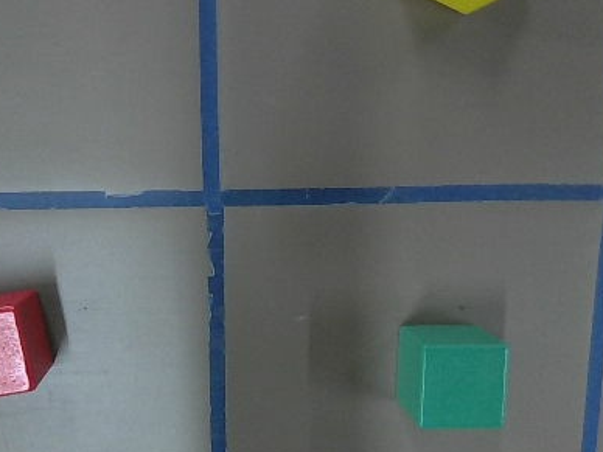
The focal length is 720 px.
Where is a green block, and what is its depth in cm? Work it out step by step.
Location: (451, 364)
Opposite edges: (398, 376), (505, 376)
Size in the image = 505 - 398 = 107 px
Real size ≈ 6.2 cm
Distance = focal length * real size / size in the image = 720 * 6.2 / 107 = 41.7 cm
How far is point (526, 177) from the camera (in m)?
0.431
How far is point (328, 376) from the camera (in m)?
0.450
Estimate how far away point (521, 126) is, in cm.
42.5
